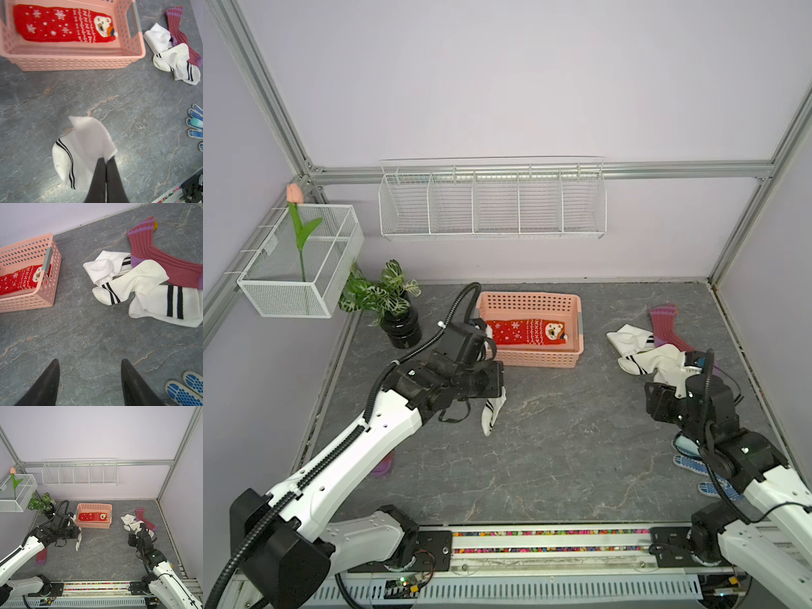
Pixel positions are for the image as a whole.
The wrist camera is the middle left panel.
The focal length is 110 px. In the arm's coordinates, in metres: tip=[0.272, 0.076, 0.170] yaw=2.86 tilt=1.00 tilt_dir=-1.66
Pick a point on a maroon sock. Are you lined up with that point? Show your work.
Maroon sock: at (172, 267)
Going straight down, the gripper lands at: (112, 369)
Error right in the picture ≈ 0.164 m
Error up in the picture ≈ 0.200 m
Picture right, in the arm's axes = (cos(yaw), sin(yaw)) = (cos(2.86), sin(2.86)) = (-0.961, 0.278)
Picture up, in the arm's axes = (-sin(yaw), cos(yaw)) = (-0.278, -0.961)
Move = error right * picture right + error up * picture up = 0.164 * (-0.961, 0.278) + 0.200 * (-0.278, -0.961) = (-0.213, -0.147) m
New position = tip + move = (0.272, 0.076) + (-0.213, -0.147) = (0.059, -0.071) m
Distance to move = sqrt((-0.213)^2 + (-0.147)^2) = 0.259 m
Lined up (within 0.02 m)? 0.259 >= 0.02, so no
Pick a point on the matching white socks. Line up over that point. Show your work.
Matching white socks: at (145, 291)
Going straight down, the gripper lands at: (112, 369)
Error right in the picture ≈ 0.090 m
Error up in the picture ≈ 0.145 m
Picture right, in the arm's axes = (cos(yaw), sin(yaw)) = (cos(2.86), sin(2.86)) = (-0.961, 0.278)
Picture up, in the arm's axes = (-sin(yaw), cos(yaw)) = (-0.278, -0.961)
Move = error right * picture right + error up * picture up = 0.090 * (-0.961, 0.278) + 0.145 * (-0.278, -0.961) = (-0.127, -0.114) m
New position = tip + move = (0.272, 0.076) + (-0.127, -0.114) = (0.145, -0.038) m
Distance to move = sqrt((-0.127)^2 + (-0.114)^2) = 0.171 m
Lined up before moving (within 0.02 m)? 0.171 >= 0.02, so no
